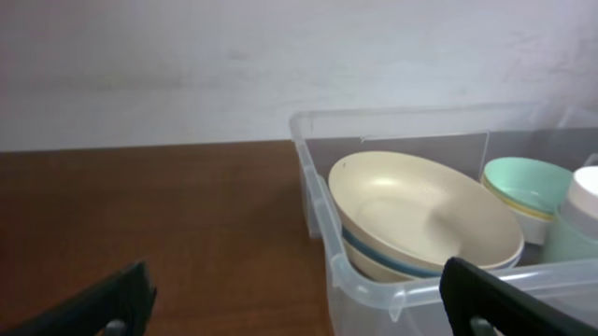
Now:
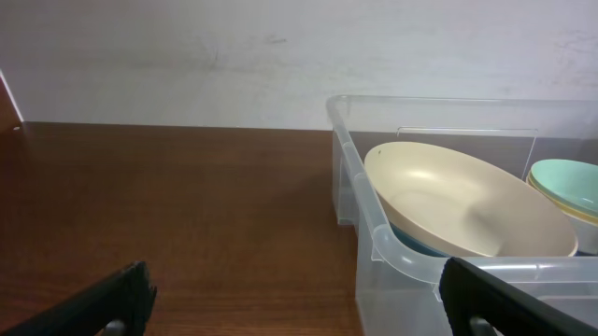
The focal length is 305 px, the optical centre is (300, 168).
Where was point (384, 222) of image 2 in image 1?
[340, 251]
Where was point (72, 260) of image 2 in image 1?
[42, 303]
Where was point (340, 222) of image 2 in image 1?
[312, 235]
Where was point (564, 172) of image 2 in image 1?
[513, 170]
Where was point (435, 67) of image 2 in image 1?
[395, 72]
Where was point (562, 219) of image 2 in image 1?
[510, 218]
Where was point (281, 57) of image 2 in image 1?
[245, 71]
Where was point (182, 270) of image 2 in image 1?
[158, 300]
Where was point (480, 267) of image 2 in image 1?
[425, 288]
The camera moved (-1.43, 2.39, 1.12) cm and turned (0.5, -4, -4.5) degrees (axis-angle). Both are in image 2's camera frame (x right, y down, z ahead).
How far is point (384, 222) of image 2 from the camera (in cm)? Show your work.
In image 1: (340, 251)
Lens distortion: small
With the camera's turn undone = (340, 251) rotated by (-0.5, 4, 4.5) degrees = (355, 259)
Disparity in y = 259 − 222 = 37 px
Pixels from centre = 259 − 168 = 91 px
Depth = (focal length × move down − pixels from centre × move ahead) ÷ disparity = (305 × 2.39 − 91 × 1.12) ÷ 37 = (728.95 − 101.92) ÷ 37 = 627.03 ÷ 37 = 16.9 cm
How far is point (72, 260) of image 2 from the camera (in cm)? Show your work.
In image 1: (42, 303)
Lens distortion: small
With the camera's turn undone = (42, 303) rotated by (-0.5, 4, 4.5) degrees = (67, 280)
Disparity in y = 280 − 260 = 20 px
Pixels from centre = 280 − 168 = 112 px
Depth = (focal length × move down − pixels from centre × move ahead) ÷ disparity = (305 × 2.39 − 112 × 1.12) ÷ 20 = (728.95 − 125.44) ÷ 20 = 603.51 ÷ 20 = 30.2 cm
